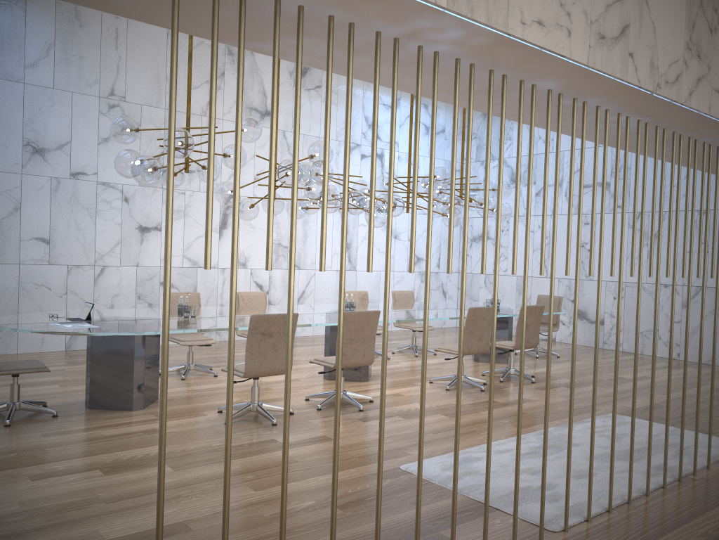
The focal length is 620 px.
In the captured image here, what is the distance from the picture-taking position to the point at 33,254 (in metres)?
8.76

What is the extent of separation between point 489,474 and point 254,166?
865 centimetres

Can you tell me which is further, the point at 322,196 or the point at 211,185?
the point at 322,196

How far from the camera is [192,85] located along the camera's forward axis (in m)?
10.1

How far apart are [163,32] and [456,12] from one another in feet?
28.1

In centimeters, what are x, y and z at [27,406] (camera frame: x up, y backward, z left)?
(-122, -555, 296)

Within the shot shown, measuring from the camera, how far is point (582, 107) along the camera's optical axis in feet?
12.6

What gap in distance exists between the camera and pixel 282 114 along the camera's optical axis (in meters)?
11.2

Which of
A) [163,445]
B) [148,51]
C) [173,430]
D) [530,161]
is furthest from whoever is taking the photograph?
[148,51]

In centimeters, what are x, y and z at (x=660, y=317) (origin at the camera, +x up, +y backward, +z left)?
(-81, -1070, -517)

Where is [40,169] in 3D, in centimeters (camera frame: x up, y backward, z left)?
(142, -877, 450)

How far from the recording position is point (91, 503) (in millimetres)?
3715

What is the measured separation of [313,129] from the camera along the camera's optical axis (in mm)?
11639

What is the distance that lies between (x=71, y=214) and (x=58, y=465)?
18.4 ft

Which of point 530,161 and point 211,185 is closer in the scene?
point 211,185

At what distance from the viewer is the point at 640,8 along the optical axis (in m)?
3.32

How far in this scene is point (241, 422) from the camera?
18.4 feet

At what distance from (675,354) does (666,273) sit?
7.20m

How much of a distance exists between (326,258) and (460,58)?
9.05 metres

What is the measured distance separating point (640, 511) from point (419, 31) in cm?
320

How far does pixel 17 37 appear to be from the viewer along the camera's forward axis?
8.53 meters

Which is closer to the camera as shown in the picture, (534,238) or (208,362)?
(208,362)

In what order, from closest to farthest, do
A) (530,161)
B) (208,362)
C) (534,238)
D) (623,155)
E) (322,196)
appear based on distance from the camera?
(322,196) → (530,161) → (208,362) → (623,155) → (534,238)
